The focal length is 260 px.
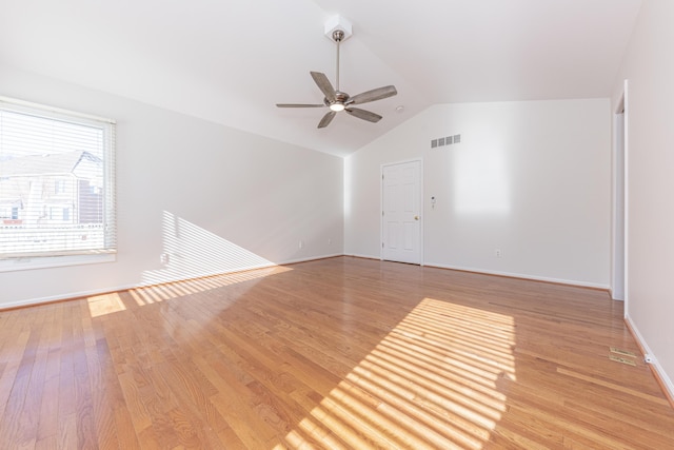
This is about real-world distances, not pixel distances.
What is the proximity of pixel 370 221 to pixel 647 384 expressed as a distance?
4.96 meters

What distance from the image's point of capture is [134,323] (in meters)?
2.51

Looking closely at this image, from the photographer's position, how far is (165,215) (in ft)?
12.7

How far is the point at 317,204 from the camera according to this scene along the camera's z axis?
614 cm

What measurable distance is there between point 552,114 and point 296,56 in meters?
3.73

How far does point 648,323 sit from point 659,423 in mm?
917

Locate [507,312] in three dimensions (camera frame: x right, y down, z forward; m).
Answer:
(1.78, 0.91, 2.77)

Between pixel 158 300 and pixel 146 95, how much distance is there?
267 centimetres

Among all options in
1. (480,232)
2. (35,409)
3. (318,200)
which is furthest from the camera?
(318,200)

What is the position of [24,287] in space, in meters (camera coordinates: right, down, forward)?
(-3.43, 0.68, 2.91)

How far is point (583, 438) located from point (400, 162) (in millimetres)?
4999

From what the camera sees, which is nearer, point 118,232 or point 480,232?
point 118,232

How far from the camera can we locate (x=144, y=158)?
3641 millimetres

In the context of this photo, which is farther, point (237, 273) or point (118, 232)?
point (237, 273)

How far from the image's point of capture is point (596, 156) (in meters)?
3.62

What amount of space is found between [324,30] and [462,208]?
3.53m

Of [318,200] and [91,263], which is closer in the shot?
[91,263]

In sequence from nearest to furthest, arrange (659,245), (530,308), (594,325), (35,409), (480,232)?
(35,409), (659,245), (594,325), (530,308), (480,232)

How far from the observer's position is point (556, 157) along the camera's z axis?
3.87 metres

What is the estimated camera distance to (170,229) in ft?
12.8

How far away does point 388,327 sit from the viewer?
2406 millimetres

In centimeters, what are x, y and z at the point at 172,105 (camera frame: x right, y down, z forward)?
(-236, -170, 379)

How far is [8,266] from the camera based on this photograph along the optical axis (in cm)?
282
